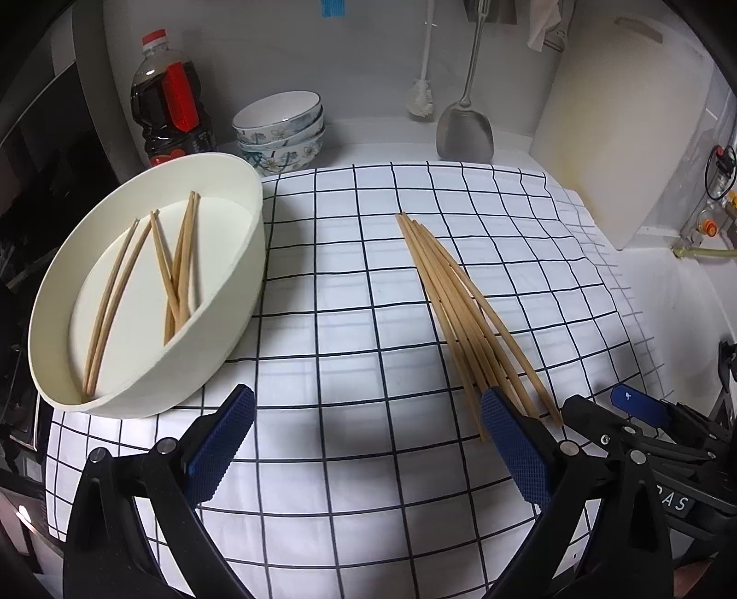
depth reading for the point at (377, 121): 0.372 m.
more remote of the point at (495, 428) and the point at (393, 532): The point at (393, 532).
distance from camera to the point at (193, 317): 0.129 m.
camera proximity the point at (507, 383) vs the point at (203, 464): The point at (203, 464).
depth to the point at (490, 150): 0.345 m.
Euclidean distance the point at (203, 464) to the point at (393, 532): 0.137 m.
